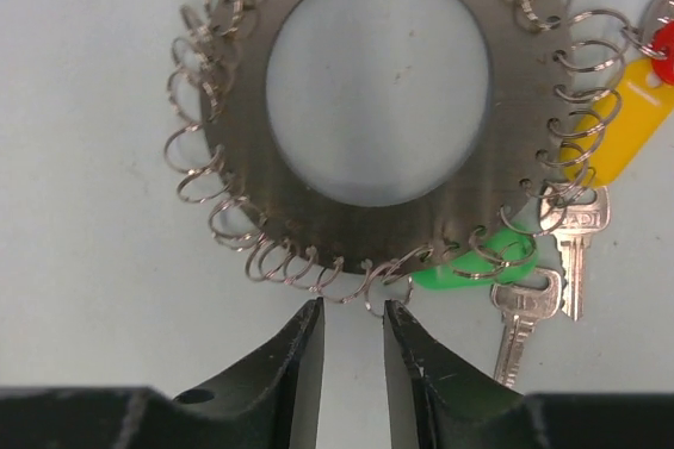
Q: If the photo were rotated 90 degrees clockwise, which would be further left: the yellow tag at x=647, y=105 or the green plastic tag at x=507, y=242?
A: the green plastic tag
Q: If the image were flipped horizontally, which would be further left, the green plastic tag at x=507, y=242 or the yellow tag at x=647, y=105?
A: the yellow tag
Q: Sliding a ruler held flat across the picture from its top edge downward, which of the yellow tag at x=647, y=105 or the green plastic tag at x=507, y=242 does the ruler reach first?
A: the yellow tag
